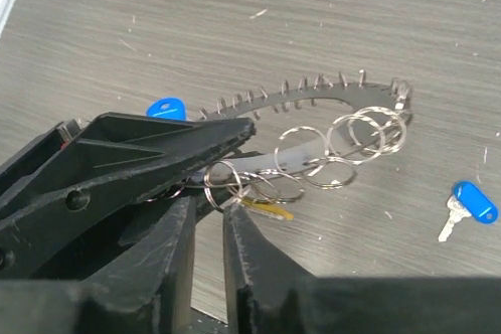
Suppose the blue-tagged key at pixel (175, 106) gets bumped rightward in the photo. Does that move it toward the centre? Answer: yes
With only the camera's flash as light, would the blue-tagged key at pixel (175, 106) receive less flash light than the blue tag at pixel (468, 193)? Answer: no
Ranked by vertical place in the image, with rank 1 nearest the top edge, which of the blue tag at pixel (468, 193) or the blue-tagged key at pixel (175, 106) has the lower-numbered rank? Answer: the blue-tagged key
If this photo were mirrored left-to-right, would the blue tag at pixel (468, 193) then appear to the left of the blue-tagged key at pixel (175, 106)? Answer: yes
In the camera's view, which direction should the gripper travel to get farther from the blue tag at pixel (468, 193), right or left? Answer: left
